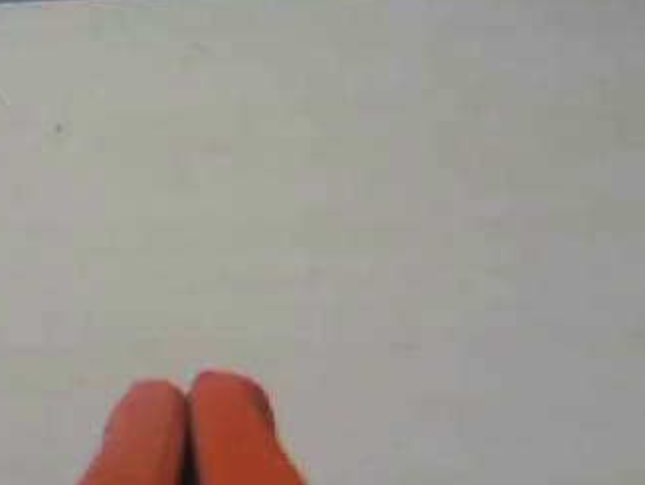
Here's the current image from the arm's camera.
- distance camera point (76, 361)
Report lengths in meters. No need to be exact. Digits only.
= 0.37
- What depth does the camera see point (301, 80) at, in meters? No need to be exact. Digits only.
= 0.54
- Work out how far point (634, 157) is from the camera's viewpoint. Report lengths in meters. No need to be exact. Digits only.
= 0.49
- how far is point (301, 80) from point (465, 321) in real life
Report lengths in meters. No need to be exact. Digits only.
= 0.21
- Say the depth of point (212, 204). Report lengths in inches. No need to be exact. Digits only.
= 18
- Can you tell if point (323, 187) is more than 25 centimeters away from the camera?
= yes
